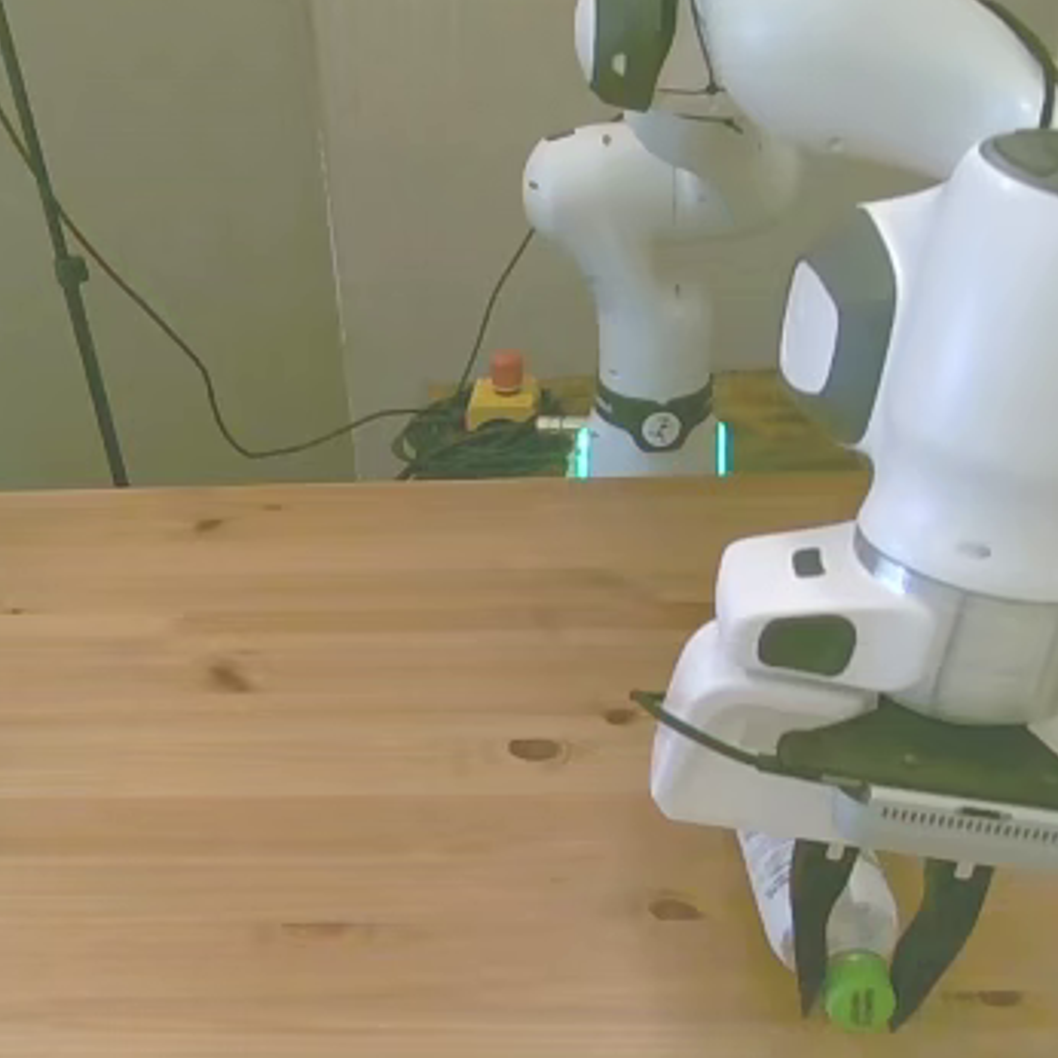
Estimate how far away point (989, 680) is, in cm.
39.2
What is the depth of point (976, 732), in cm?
41.6
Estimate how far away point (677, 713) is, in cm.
44.2
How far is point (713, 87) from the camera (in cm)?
74.4
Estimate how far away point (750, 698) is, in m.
0.43
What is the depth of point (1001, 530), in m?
0.37
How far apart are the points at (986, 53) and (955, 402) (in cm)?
26.8
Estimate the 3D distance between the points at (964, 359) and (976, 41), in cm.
26.6
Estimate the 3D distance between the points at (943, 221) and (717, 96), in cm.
41.7
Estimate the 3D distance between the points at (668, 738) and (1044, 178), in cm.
22.4
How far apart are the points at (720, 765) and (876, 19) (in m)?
0.35
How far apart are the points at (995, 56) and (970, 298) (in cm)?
25.4
